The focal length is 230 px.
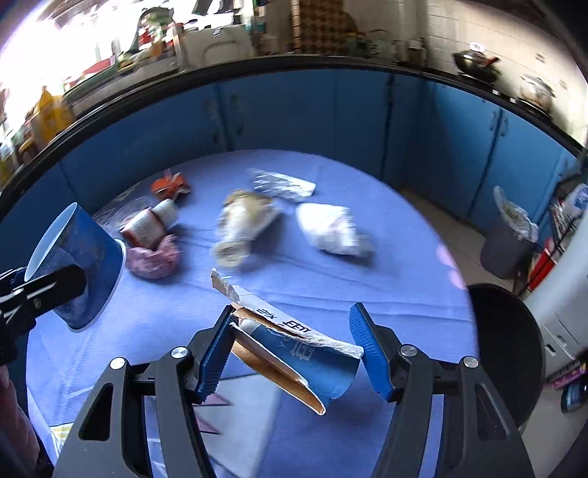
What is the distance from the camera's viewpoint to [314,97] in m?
0.54

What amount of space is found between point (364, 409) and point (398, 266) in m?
0.13

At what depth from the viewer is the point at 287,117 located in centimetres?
53.2

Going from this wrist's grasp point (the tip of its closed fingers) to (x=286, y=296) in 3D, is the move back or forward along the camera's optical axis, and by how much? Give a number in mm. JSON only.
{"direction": "forward", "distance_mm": 49}

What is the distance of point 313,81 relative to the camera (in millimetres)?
504

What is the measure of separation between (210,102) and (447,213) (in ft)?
4.46

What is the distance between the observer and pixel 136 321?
0.17 meters

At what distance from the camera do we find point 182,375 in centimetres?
6.3

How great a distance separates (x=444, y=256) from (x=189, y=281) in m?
0.25

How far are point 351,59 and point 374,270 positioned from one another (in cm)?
74.3

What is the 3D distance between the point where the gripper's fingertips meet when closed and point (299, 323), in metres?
0.02

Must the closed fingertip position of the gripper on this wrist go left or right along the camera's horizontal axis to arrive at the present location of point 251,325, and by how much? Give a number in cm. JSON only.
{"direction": "left", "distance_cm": 2.1}

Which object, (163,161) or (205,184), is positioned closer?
(205,184)

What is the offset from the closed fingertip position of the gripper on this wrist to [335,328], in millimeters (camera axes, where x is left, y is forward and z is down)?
(-30, 28, 21)

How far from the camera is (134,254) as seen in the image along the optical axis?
188mm

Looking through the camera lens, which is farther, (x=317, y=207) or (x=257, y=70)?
(x=257, y=70)

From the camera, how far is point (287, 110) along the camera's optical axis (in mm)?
519

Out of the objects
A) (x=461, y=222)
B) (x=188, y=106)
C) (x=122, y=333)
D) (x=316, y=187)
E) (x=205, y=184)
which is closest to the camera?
(x=122, y=333)

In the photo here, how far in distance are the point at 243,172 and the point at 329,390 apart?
1.035 feet

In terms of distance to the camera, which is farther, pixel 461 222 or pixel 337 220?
pixel 461 222

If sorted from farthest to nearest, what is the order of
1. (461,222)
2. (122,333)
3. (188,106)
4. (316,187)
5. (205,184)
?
1. (461,222)
2. (188,106)
3. (205,184)
4. (316,187)
5. (122,333)

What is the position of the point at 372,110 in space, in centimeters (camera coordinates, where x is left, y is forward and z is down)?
(-30.9, 71.9, -53.9)

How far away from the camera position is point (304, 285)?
0.18 metres

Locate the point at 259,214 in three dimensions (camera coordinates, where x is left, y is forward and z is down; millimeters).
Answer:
(32, 207, -32)

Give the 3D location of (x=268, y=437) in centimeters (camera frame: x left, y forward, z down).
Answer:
(1.6, 10.6, 11.9)

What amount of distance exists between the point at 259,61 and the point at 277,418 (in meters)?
0.62

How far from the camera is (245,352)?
0.11 m
